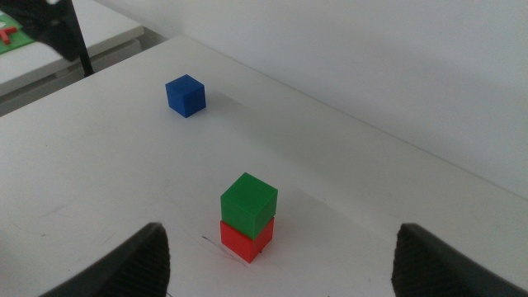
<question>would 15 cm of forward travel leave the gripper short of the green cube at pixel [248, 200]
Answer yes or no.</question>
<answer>yes</answer>
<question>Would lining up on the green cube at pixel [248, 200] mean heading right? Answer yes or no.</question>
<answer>no</answer>
